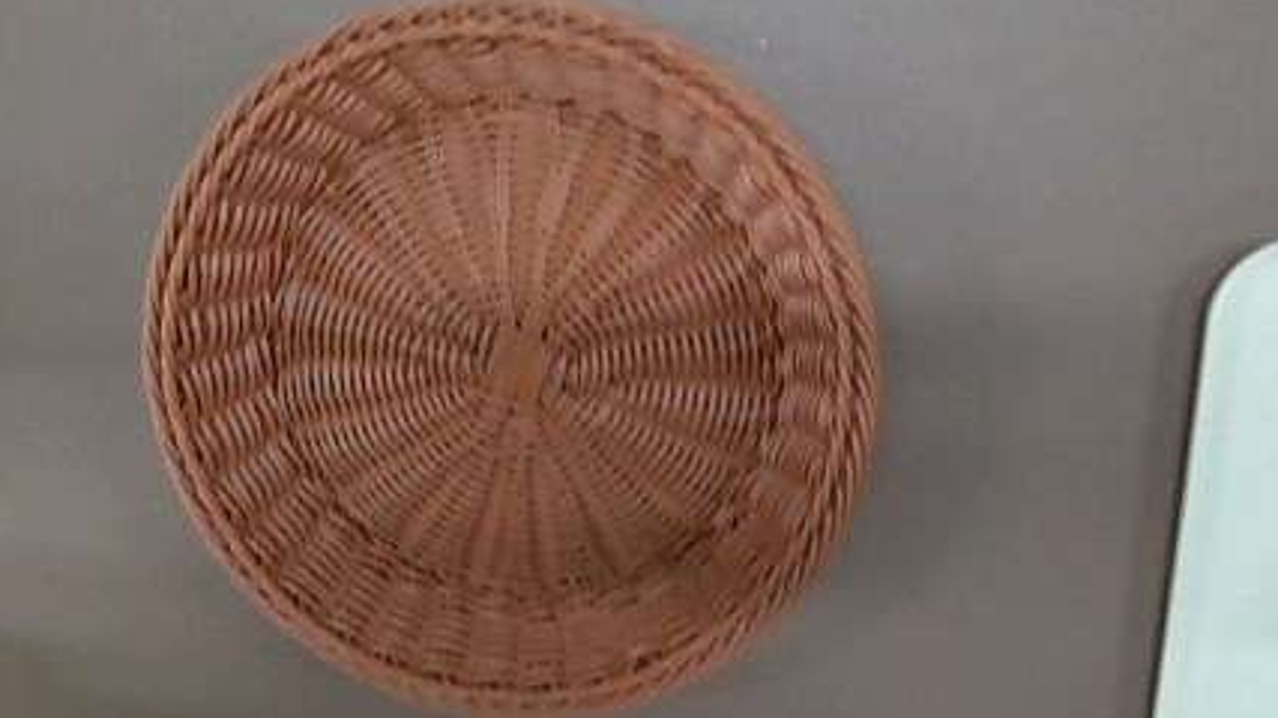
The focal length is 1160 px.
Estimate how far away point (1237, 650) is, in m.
0.537
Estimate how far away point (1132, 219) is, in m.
0.481
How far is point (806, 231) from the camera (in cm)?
42.9
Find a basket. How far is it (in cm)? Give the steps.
Position in the image: (513, 321)
Opposite edges: (145, 353), (875, 353)
Apparent size = 875 − 145 = 730 px
Physical size ≈ 28.7 cm
Distance = focal length × physical size / apparent size = 1160 × 28.7 / 730 = 45.6 cm
